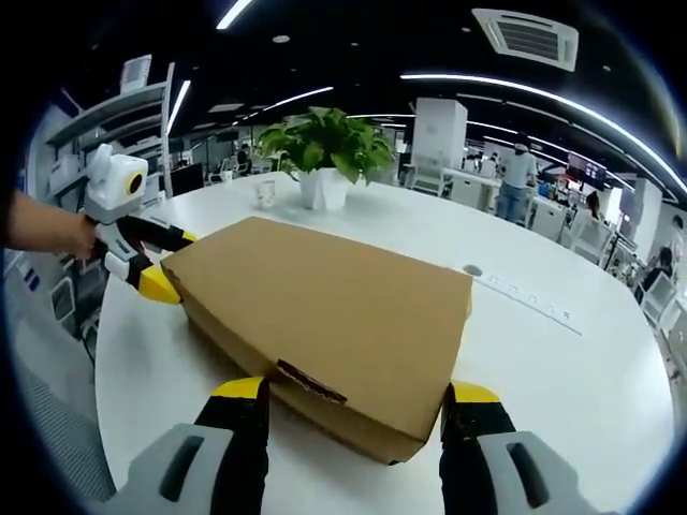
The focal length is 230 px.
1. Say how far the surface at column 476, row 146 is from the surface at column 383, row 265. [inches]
The surface at column 476, row 146 and the surface at column 383, row 265 are 270.9 in apart.
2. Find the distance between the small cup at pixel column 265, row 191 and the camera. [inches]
The depth of the small cup at pixel column 265, row 191 is 25.3 in.
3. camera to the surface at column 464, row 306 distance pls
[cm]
Seen from the camera, the surface at column 464, row 306 lies at a depth of 14.0 cm.
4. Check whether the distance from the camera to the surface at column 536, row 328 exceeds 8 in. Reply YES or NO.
YES
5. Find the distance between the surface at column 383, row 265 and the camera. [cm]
The surface at column 383, row 265 has a depth from the camera of 17.9 cm.
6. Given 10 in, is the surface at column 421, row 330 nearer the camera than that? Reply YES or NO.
YES
